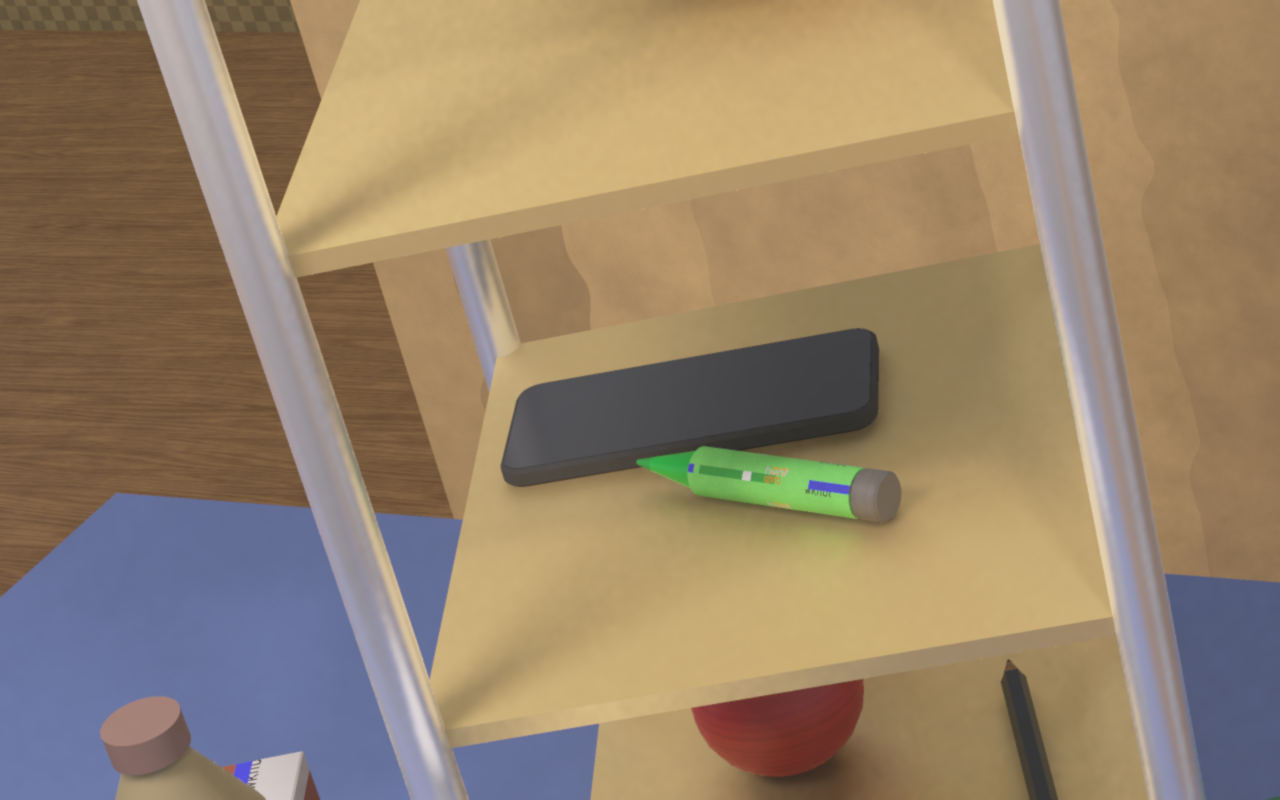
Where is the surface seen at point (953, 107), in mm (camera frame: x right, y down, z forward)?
(94, -87, 857)

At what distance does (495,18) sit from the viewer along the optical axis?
1022 millimetres

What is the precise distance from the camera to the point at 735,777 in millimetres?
1211

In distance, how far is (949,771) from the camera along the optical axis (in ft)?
3.867

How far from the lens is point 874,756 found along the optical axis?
47.25 inches

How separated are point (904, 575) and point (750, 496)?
0.080 meters

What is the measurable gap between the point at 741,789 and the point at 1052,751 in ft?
0.429

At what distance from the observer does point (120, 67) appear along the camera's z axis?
5.226 metres

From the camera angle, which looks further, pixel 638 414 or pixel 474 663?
pixel 638 414

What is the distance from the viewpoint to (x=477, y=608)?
1026mm

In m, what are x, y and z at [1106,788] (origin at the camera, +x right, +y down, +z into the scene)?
(0.186, 0.155, 1.144)

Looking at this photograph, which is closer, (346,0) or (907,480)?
(907,480)

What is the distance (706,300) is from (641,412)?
59.7 centimetres

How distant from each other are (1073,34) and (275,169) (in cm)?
321.5

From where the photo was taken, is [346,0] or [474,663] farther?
[346,0]

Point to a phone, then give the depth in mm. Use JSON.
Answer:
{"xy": [693, 406], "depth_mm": 1102}

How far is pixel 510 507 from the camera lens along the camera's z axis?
1.085m

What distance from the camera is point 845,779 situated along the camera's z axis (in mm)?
1191
